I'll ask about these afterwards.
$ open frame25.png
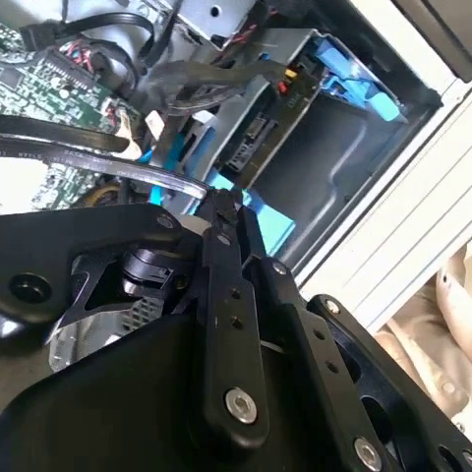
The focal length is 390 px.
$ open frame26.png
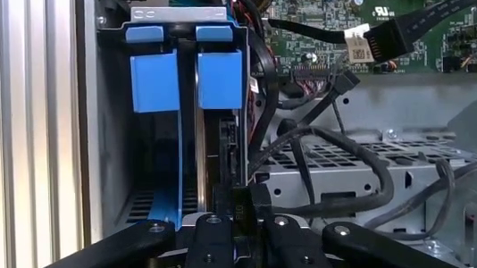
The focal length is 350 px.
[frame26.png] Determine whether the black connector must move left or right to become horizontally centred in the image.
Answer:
Left
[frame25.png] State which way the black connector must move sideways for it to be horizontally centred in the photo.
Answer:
Right
